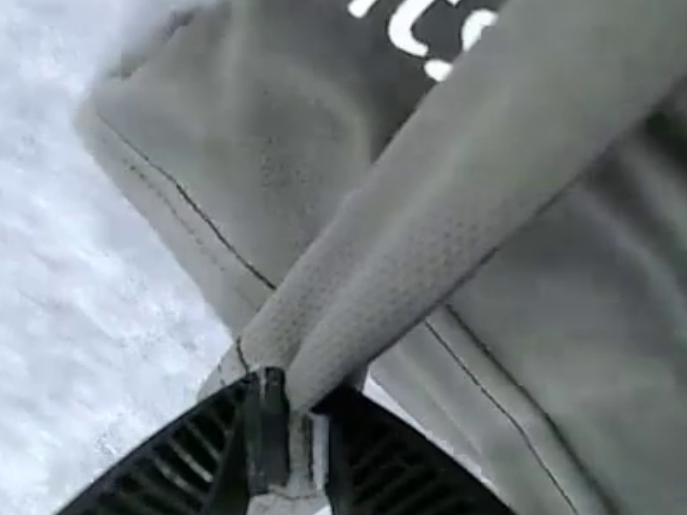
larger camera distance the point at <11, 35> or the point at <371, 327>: The point at <11, 35>
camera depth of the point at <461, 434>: 178 mm
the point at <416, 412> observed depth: 180 mm
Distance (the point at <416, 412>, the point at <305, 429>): 57 mm
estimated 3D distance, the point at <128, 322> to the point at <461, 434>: 86 mm
